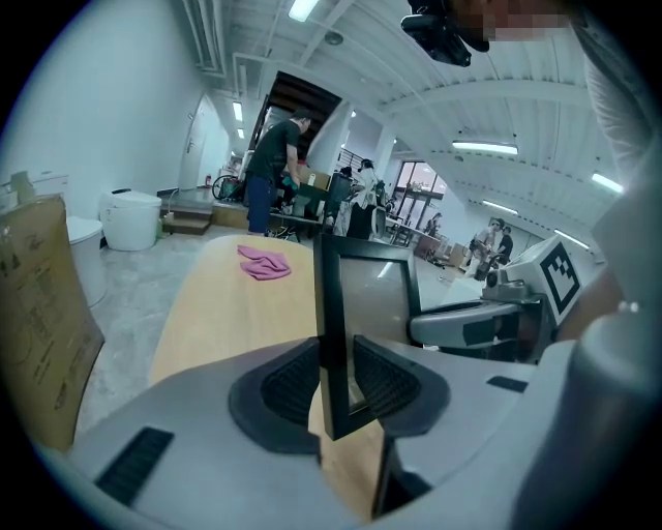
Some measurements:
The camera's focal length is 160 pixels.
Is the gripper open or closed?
The gripper is partly closed, with its jaws around a dark-framed object.
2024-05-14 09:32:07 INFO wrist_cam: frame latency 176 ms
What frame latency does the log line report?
The log line reports a frame latency of 176 ms.
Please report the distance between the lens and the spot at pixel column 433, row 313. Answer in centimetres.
Approximately 14 centimeters
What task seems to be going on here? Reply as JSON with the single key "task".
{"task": "handling a dark-framed rectangular object, perhaps to wipe it with the cloth on the table"}
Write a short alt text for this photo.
A fisheye view from a gripper at a wooden table, with people working in a large white room behind.
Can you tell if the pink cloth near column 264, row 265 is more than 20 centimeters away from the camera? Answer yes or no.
Yes
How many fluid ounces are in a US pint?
16 fluid ounces
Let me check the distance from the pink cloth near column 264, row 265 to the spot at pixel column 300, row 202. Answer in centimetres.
Approximately 237 centimeters
